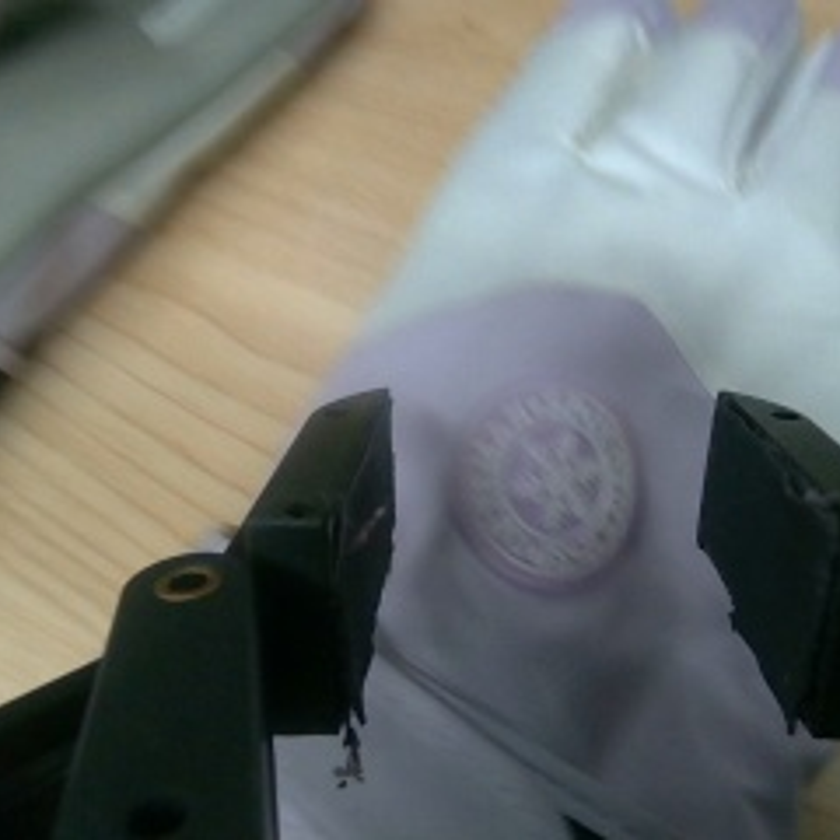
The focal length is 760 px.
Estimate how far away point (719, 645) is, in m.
0.12
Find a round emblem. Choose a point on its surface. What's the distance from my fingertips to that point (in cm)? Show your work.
Where the fingertips would meet: pixel (534, 477), depth ≈ 11.2 cm
Round emblem: pixel (547, 481), depth ≈ 14.0 cm
Ahead = object depth - fingertip depth = 14.0 - 11.2 = 2.8 cm
Right of the fingertips ≈ 0.5 cm
Down from the fingertips ≈ 0.3 cm
Straight-line distance = sqrt(ahead^2 + right^2 + down^2) = sqrt(2.8^2 + 0.5^2 + 0.3^2) = 2.9 cm
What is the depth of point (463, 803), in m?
0.12
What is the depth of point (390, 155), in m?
0.20
